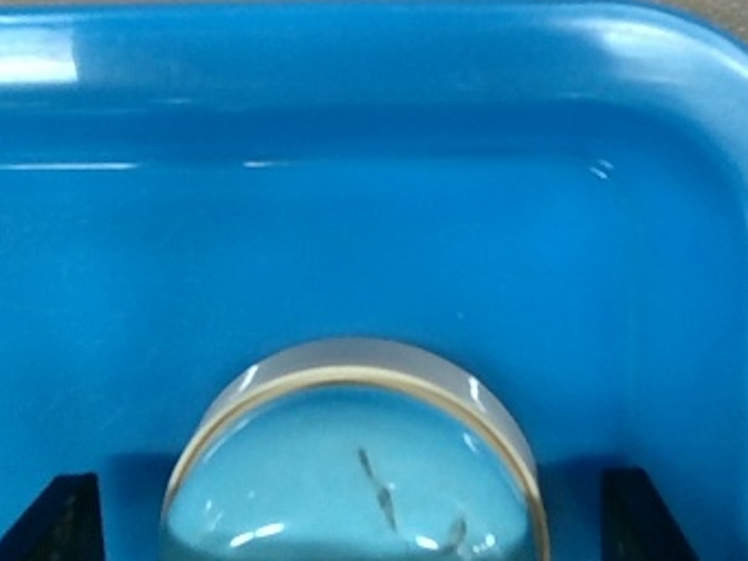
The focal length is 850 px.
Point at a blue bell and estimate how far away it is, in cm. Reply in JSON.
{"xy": [353, 502], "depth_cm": 11.4}
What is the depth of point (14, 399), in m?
0.15
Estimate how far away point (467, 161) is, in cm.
14.2
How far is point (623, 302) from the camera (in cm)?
14.3
